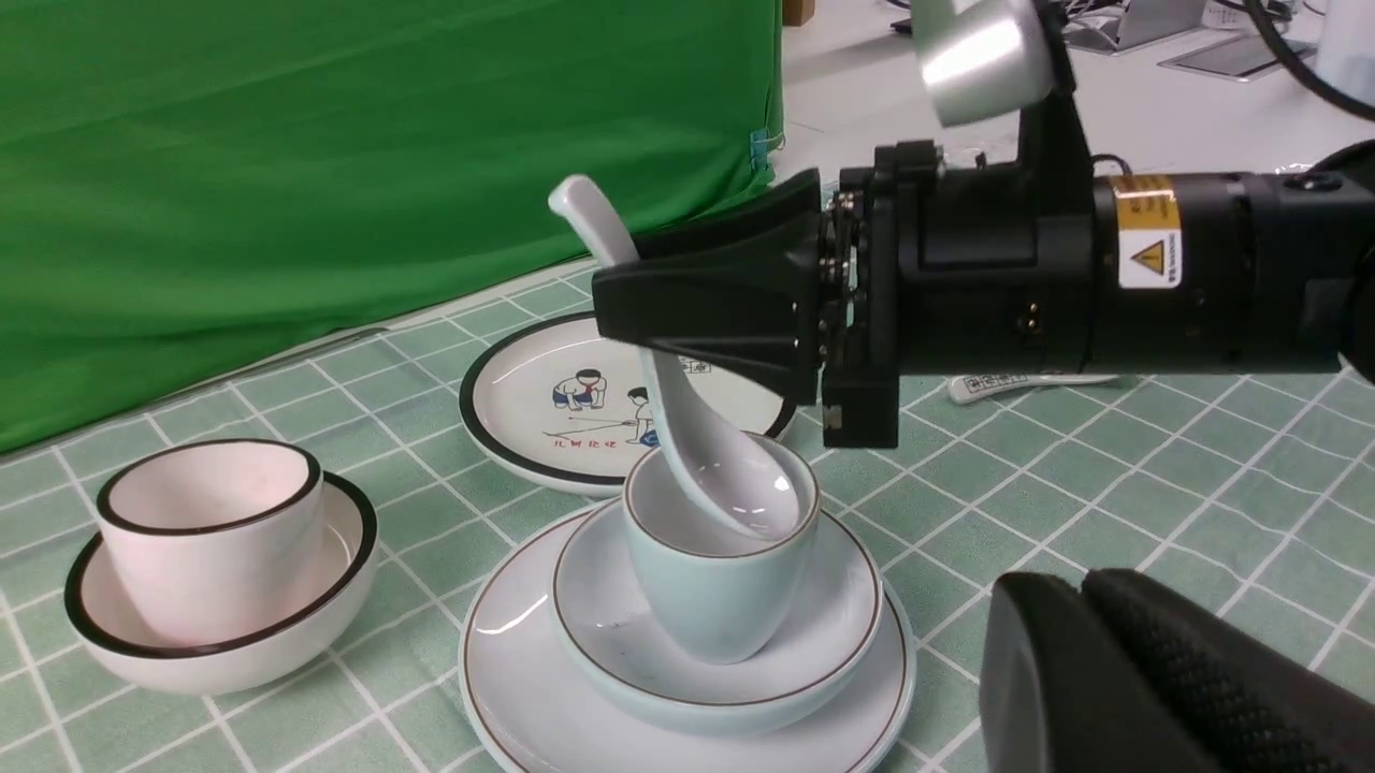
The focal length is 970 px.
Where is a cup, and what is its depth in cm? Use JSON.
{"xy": [718, 575], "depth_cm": 33.8}
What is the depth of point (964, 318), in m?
0.271
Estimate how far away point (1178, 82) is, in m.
1.240
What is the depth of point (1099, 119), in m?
1.097
